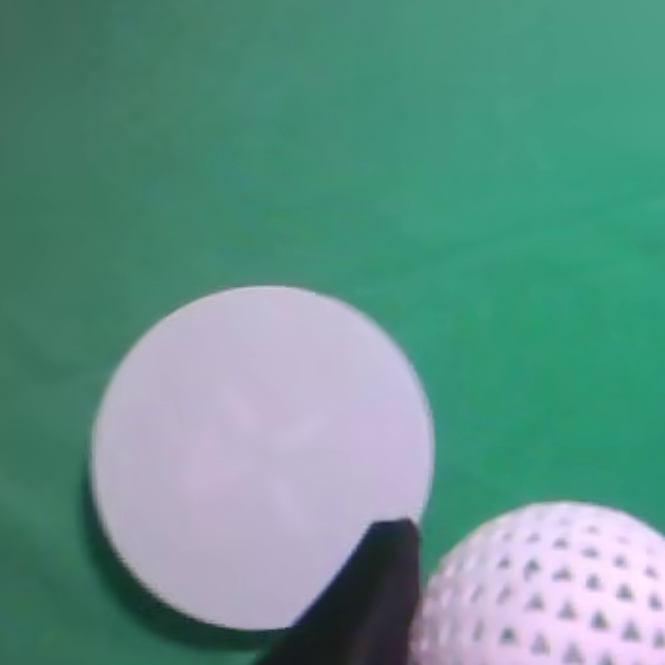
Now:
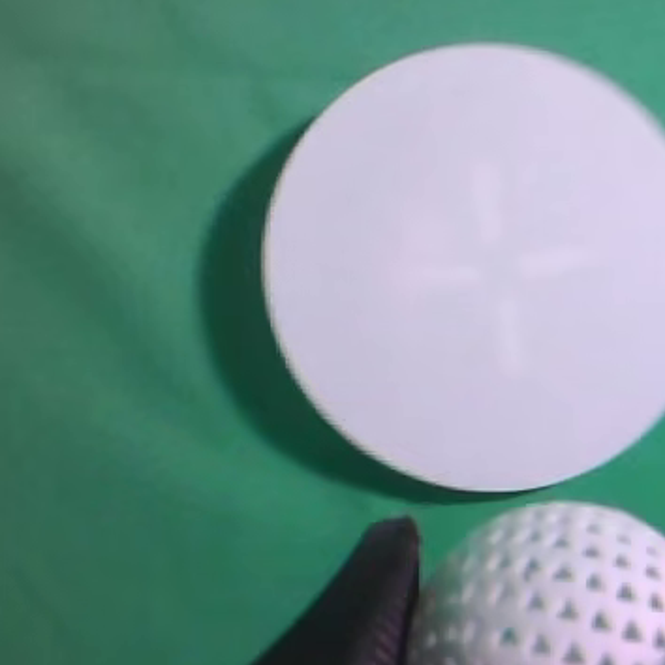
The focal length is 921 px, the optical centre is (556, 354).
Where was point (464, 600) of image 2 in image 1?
moved
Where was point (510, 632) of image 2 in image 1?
moved
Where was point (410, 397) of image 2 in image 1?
[207, 571]
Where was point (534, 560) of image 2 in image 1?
moved
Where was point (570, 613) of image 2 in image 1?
moved
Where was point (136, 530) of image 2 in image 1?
out of view
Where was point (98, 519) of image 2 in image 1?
out of view
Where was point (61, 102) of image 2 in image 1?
out of view
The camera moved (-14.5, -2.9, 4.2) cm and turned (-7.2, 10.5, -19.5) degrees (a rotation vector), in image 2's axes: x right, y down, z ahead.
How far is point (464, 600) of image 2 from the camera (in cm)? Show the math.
In image 1: it moved, so can't triangulate
Depth by eye ~ 10.2 cm
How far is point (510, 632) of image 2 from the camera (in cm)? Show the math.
In image 1: it moved, so can't triangulate
Depth by eye ~ 9.8 cm
